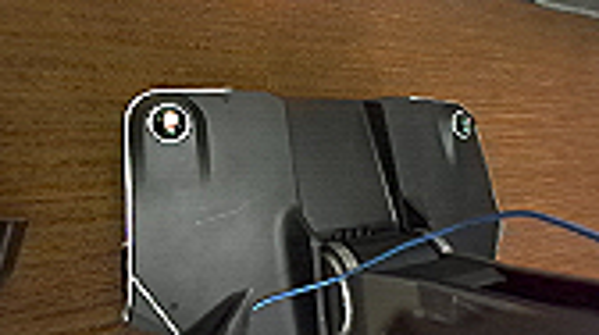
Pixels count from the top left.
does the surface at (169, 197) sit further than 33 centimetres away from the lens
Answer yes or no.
Yes

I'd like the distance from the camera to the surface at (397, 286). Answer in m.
Approximately 0.343 metres

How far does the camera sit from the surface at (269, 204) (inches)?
Approximately 18.1 inches

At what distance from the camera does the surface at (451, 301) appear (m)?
Approximately 0.288 metres

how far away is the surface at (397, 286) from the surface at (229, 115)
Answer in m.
Approximately 0.317 metres

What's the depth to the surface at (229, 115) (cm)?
Approximately 47.3 centimetres

